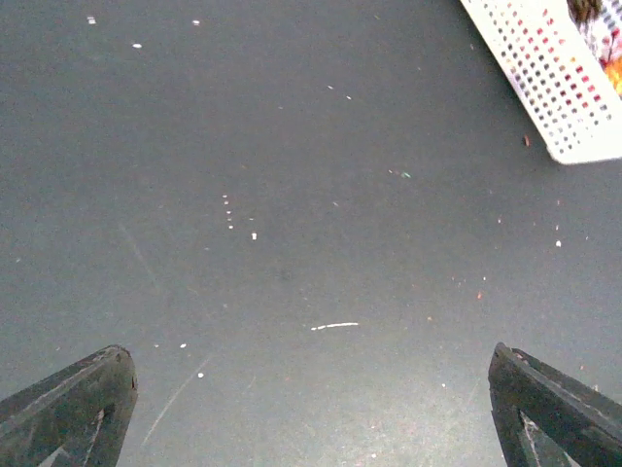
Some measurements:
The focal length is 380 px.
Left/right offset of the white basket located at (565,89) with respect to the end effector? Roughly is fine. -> It comes to 10 inches to the right.
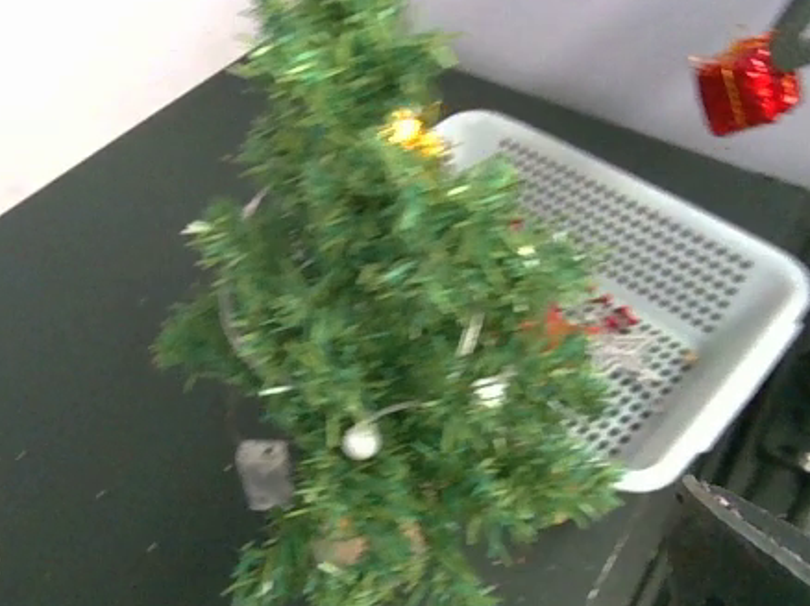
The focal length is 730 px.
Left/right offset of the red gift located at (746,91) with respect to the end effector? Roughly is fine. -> It comes to 8 inches to the right.
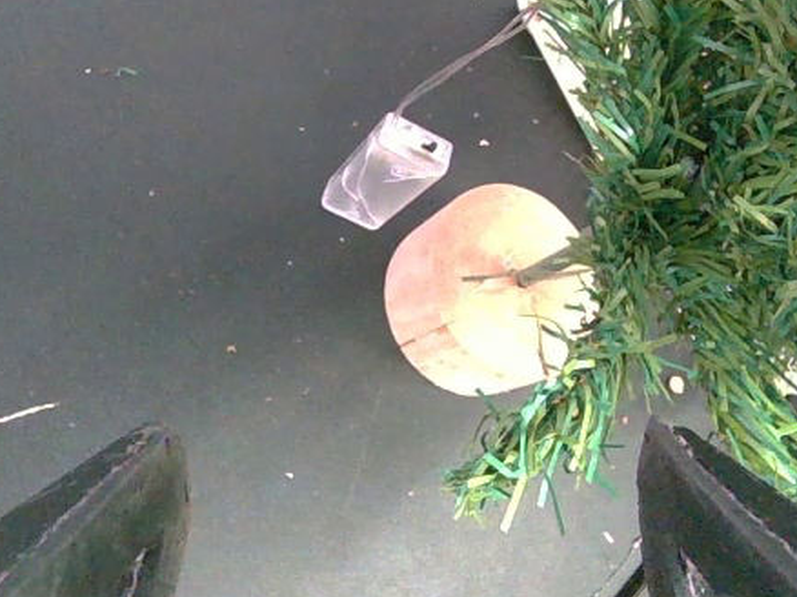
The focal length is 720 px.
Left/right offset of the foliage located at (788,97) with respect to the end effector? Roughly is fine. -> It comes to 4 inches to the right.
